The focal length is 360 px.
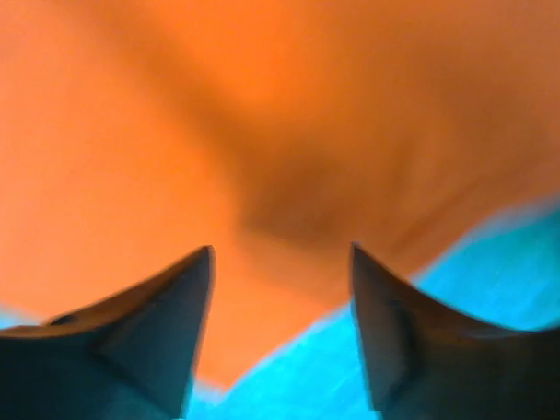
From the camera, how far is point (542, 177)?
140mm

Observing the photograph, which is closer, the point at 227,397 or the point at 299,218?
the point at 299,218

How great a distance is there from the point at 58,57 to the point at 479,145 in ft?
0.50

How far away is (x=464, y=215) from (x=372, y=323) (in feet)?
0.26

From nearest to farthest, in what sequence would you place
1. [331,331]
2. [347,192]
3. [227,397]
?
[347,192]
[331,331]
[227,397]

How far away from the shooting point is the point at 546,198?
0.481ft

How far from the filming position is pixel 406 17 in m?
0.11

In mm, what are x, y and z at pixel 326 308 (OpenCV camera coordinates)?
(27, 57, 210)

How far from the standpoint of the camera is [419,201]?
152mm

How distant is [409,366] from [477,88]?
0.09 meters

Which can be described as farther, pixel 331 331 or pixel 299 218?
pixel 331 331

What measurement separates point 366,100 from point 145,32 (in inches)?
2.96

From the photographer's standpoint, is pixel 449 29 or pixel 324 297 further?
pixel 324 297

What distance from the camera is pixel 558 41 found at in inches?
4.21

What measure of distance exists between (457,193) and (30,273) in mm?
226

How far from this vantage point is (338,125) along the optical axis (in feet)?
0.43

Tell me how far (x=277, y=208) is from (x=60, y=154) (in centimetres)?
9.2

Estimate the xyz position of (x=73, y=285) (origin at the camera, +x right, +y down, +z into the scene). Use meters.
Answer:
(-0.120, 0.044, 0.212)

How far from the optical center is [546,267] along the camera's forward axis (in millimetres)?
175

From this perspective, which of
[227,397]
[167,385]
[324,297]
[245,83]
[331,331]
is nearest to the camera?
[167,385]

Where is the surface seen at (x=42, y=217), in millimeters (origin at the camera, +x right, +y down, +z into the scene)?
(-113, 4, 175)

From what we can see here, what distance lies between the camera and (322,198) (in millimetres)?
154

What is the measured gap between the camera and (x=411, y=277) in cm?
18.7
